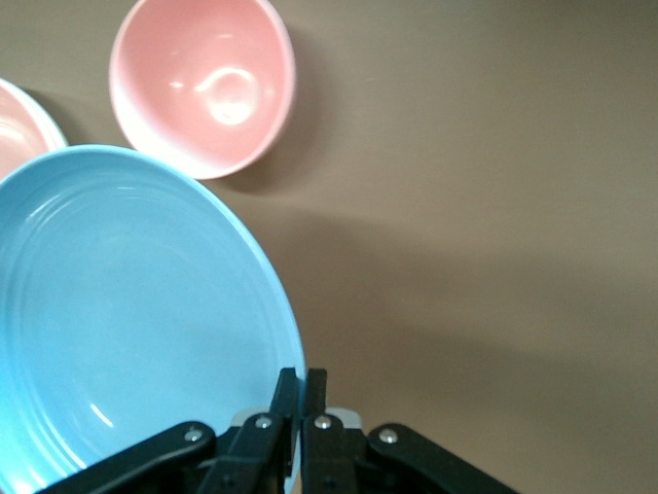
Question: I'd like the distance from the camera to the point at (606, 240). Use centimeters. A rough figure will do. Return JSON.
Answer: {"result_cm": 28}

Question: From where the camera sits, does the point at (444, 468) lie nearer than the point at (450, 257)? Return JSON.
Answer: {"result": true}

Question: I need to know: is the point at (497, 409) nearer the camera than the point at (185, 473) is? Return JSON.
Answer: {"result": false}

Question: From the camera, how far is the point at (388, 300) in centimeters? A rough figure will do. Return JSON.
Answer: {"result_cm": 32}

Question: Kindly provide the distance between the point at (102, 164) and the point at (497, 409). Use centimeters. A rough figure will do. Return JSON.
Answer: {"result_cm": 32}

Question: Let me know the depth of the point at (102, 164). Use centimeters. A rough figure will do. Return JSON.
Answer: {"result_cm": 16}

